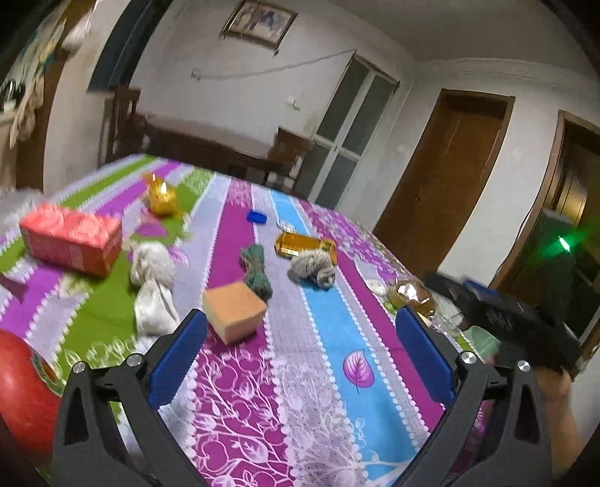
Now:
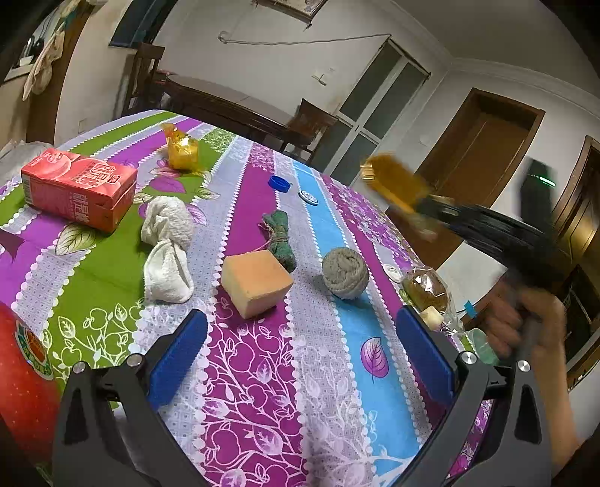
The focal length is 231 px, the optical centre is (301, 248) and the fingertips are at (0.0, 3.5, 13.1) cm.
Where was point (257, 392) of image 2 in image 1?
[241, 407]
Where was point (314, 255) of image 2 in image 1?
[292, 281]
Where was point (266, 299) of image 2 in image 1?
[242, 325]
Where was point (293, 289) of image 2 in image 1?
[272, 314]
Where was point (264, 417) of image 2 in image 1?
[249, 429]
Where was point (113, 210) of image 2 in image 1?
[104, 258]
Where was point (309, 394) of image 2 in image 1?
[292, 407]
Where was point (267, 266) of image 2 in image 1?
[242, 296]
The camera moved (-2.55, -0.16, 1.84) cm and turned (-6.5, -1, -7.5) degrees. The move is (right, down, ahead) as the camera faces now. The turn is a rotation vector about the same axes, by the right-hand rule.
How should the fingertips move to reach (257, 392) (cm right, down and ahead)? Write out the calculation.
Same point in image 1: (241, 407)
Lens distortion: too large to triangulate
Depth ≈ 12.7 cm
Right of the camera ≈ -2.9 cm
Down from the camera ≈ 9.3 cm
From the fingertips = (right, down, depth) - fingertips = (-2.9, 9.3, 12.7) - (0.0, 3.5, 13.1) = (-2.9, 5.8, -0.4) cm
Between the fingers? no
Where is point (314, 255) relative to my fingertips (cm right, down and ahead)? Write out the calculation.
Same point in image 1: (292, 281)
Lens distortion: small
Without the rotation = (292, 281) rotated by (6.5, 1, 7.5) degrees = (294, 253)
Disparity in x = 294 - 314 = -20 px
Pixels from centre = 294 - 301 = -7 px
Depth = (focal length × move right - pixels from centre × move ahead) / disparity = (231 × (-2.55) - (-7) × 1.84) / (-20) = (-589.05 - (-12.88)) / (-20) = -576.17 / (-20) = 28.8 cm
Right of the camera = (x - centre x) × depth / focal length = (314 - 301) × 28.8 / 231 = 1.6 cm
Down from the camera = (y - centre y) × depth / focal length = (255 - 248) × 28.8 / 231 = 0.9 cm
From the fingertips = (right, down, depth) - fingertips = (1.6, 0.9, 28.8) - (0.0, 3.5, 13.1) = (1.6, -2.6, 15.7) cm
Between the fingers? no
